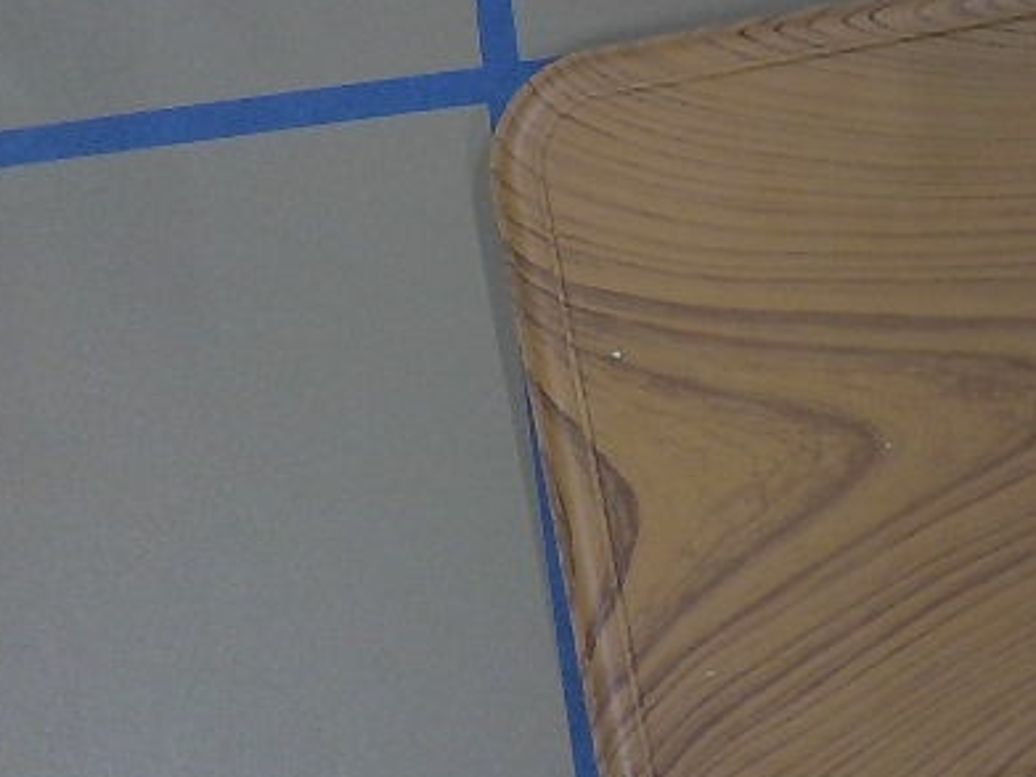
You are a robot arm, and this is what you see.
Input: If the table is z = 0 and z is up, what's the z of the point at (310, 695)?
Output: Around 0mm.
